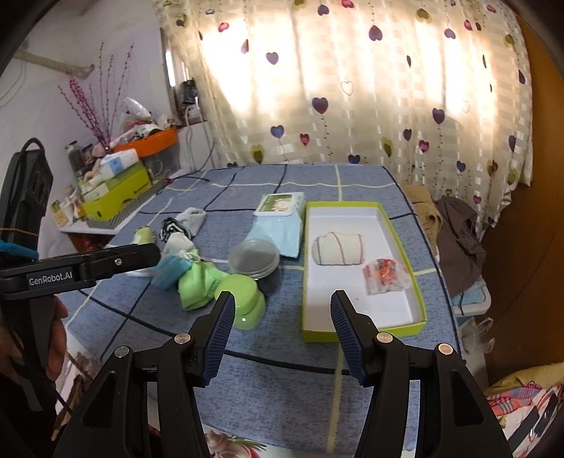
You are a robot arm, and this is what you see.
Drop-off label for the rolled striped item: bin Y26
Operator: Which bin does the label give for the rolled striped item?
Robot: The rolled striped item should go in bin Y26.
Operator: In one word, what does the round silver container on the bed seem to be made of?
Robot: Metal
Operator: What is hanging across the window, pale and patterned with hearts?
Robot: A curtain
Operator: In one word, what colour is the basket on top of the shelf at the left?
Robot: Orange
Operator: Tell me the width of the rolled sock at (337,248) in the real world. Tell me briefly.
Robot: 49 mm, roughly.
